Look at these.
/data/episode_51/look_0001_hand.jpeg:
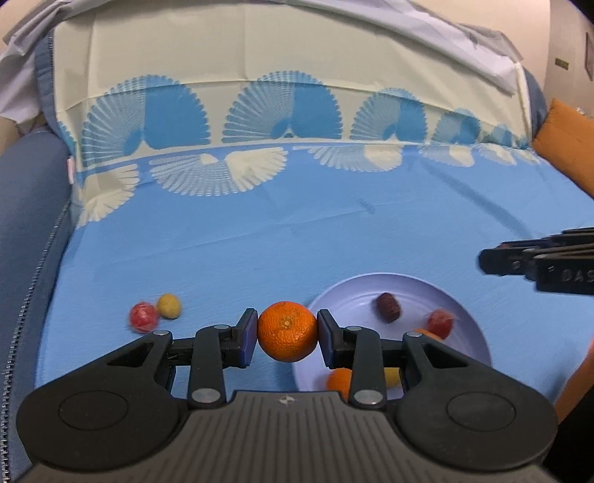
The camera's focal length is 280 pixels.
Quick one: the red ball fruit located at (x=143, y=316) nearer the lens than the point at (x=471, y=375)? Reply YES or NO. NO.
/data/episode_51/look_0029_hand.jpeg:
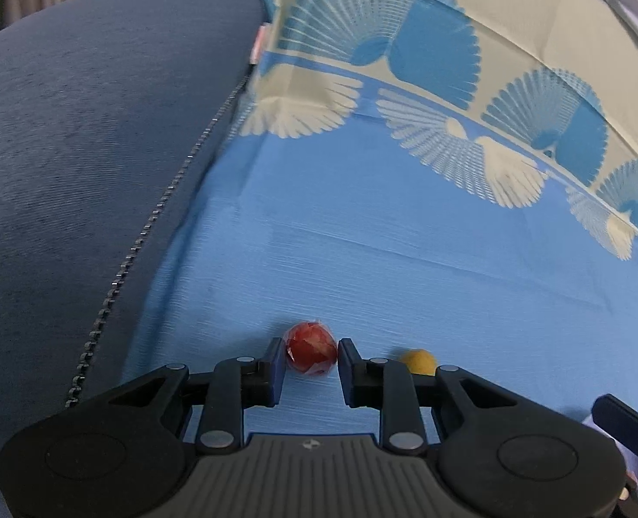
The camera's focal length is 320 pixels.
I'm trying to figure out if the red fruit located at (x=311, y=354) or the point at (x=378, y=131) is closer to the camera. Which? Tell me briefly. The red fruit located at (x=311, y=354) is closer.
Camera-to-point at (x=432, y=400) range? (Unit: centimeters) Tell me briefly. I'd estimate 9cm.
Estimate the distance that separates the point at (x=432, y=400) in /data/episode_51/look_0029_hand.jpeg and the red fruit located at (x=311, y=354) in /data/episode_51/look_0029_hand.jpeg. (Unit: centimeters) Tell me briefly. Just about 7cm.
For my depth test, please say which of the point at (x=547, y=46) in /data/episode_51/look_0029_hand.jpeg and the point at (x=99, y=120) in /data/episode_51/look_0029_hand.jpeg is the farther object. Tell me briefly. That would be the point at (x=547, y=46) in /data/episode_51/look_0029_hand.jpeg.
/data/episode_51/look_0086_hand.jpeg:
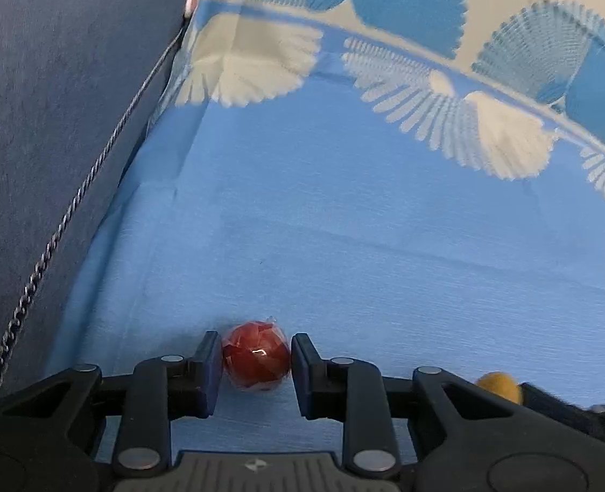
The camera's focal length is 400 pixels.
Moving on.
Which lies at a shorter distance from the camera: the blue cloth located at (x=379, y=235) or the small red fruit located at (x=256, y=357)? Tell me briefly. The small red fruit is nearer.
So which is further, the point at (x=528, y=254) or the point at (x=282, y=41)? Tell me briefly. The point at (x=282, y=41) sits farther back.
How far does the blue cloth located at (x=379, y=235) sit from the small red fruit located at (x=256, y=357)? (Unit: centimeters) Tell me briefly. Best guess: 15cm.
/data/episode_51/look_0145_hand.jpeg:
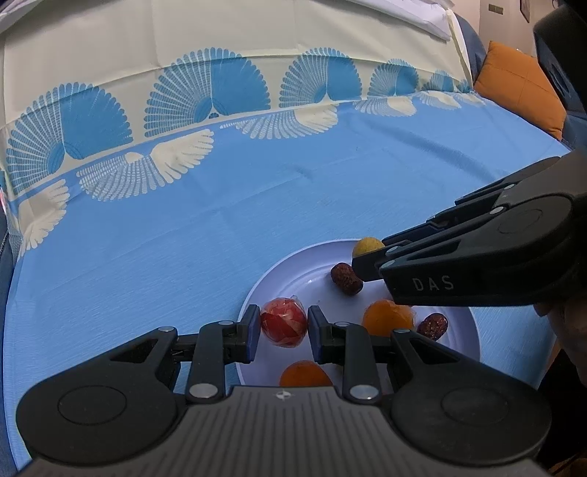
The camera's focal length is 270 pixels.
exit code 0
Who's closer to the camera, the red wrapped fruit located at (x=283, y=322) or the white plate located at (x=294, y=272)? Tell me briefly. Should be the red wrapped fruit.
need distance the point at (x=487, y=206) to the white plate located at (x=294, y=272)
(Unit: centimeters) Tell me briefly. My estimate is 17cm.
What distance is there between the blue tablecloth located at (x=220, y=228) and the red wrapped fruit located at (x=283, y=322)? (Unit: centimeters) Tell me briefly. I get 20cm.
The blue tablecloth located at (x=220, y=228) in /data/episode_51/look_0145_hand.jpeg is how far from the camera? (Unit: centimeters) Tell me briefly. I'd estimate 32cm.
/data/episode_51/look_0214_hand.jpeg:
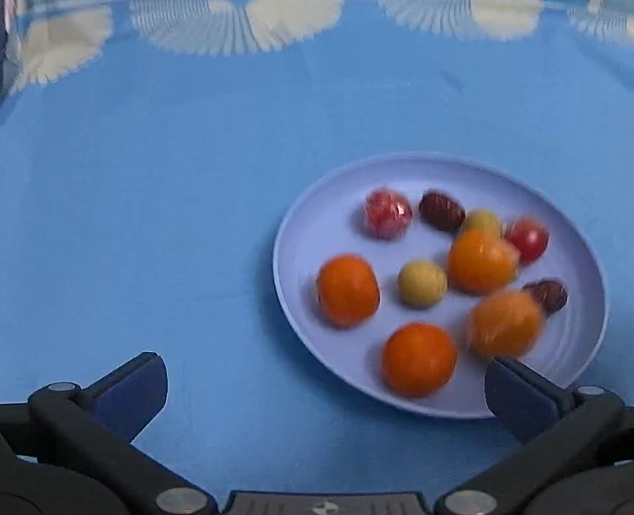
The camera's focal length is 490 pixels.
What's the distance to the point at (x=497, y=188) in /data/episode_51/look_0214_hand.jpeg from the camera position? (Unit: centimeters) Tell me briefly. 33cm.
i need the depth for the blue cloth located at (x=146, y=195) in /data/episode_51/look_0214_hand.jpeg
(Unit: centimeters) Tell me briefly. Maybe 35cm.
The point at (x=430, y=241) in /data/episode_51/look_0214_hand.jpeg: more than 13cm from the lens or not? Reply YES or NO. YES.
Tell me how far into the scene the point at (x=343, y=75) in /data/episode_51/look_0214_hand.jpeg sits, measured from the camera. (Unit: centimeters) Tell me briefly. I'd estimate 47cm.
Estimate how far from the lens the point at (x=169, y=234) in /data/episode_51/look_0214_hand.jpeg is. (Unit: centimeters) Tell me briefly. That's 32cm.
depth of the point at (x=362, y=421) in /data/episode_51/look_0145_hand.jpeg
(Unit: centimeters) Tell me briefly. Roughly 5cm from the viewpoint.
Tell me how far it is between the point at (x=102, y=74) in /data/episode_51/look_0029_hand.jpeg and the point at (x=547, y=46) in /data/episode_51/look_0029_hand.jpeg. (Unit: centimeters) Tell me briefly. roughly 51cm
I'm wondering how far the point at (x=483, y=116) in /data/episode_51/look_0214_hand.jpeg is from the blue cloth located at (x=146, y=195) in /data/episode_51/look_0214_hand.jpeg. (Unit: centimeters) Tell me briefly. Looks like 30cm.
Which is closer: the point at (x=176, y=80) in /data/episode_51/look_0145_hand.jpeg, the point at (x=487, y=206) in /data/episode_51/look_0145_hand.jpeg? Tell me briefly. The point at (x=487, y=206) in /data/episode_51/look_0145_hand.jpeg, by the look of it.
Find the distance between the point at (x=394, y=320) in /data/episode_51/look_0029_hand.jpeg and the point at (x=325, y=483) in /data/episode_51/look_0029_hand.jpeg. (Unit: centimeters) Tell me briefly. approx 18cm
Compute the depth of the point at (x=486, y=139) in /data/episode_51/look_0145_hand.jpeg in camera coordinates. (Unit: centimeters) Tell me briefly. I'd say 53cm.
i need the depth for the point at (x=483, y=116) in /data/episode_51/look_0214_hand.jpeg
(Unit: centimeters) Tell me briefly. It's about 43cm away.
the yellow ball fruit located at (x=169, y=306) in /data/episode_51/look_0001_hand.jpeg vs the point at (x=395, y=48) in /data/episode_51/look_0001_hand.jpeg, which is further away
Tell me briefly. It's the point at (x=395, y=48) in /data/episode_51/look_0001_hand.jpeg.
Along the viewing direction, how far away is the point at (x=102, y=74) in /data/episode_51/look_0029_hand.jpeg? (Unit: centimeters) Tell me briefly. It's roughly 11cm from the lens.
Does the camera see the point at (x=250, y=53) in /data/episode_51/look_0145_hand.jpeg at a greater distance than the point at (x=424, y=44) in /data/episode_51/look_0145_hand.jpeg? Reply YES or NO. NO.
